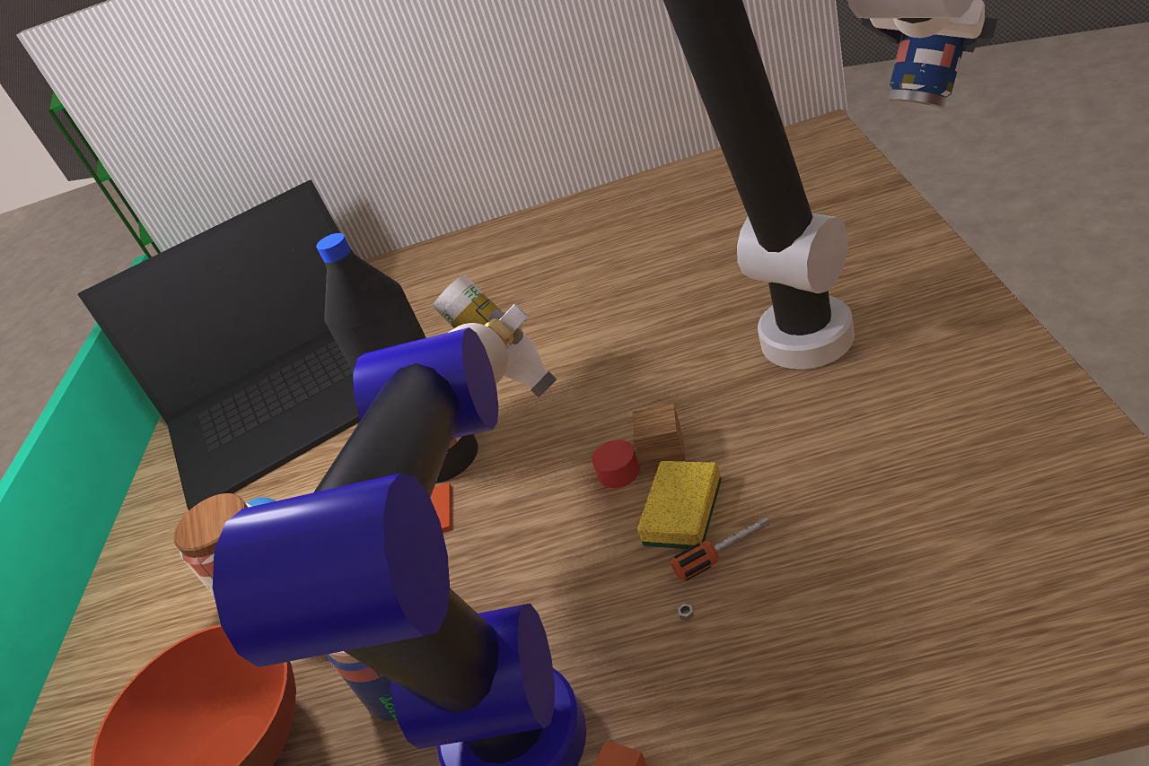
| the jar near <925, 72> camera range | 106.5 cm. |
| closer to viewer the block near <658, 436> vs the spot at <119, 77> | The block near <658, 436>. |
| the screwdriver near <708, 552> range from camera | 83.9 cm. |
